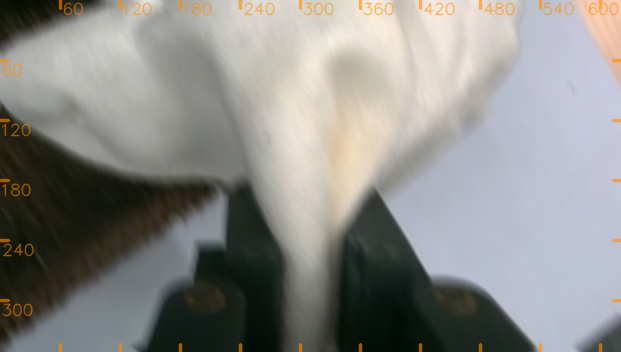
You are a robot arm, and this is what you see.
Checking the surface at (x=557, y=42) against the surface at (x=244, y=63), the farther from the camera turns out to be the surface at (x=557, y=42).
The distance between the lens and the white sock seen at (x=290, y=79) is 8.7 cm.
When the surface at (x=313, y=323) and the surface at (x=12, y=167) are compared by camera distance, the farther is the surface at (x=12, y=167).
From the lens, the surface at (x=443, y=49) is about 10.7 cm away.
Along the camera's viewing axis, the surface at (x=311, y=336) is 8.7 cm out.
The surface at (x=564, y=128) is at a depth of 30.2 cm.
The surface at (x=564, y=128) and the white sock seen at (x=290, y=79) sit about 26.0 cm from each other.
